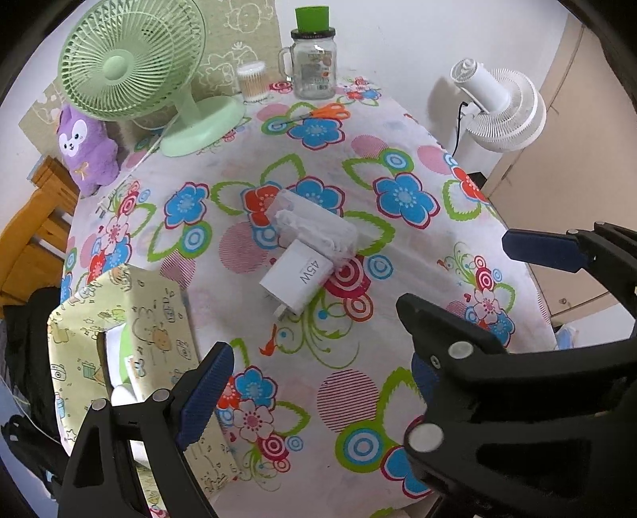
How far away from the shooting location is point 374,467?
17.8 cm

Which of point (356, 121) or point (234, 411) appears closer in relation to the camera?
point (234, 411)

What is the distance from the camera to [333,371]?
0.21 metres

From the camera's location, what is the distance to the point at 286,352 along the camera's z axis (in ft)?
0.72

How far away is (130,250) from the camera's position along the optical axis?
0.882ft

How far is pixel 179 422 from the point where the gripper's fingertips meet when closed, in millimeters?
84

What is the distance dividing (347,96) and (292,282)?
38.4cm

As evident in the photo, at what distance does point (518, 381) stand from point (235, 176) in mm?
346

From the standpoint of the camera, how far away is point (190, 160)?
32.1 centimetres

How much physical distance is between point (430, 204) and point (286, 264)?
0.19 meters

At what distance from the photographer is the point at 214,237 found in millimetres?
266

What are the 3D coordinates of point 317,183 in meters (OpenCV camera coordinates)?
(-0.004, -0.116, 0.286)

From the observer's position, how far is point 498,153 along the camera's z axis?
2.978 ft

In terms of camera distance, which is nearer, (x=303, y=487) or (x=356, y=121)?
(x=303, y=487)

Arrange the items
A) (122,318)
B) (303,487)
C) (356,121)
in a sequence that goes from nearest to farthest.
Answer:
(303,487), (122,318), (356,121)

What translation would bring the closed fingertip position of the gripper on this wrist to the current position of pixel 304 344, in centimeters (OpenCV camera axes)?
(-1.5, 2.7, 9.2)

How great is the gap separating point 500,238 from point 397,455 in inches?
11.13

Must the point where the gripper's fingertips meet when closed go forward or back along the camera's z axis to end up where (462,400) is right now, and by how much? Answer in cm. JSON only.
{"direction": "back", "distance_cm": 8.5}

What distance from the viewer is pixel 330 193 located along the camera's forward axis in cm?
28.0

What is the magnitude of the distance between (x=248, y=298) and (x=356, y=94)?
417mm

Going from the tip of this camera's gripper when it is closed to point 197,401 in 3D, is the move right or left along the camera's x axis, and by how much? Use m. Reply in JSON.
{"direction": "left", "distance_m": 0.046}

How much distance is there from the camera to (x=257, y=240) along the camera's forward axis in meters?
0.26

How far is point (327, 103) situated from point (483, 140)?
45.0cm

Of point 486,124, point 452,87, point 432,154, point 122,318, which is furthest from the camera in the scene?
point 452,87

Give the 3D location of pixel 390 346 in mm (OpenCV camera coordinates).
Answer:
(65, 64, 219)

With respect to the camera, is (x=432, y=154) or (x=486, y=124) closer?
(x=432, y=154)

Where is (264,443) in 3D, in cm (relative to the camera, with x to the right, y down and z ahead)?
(-5.4, 15.7, 19.1)
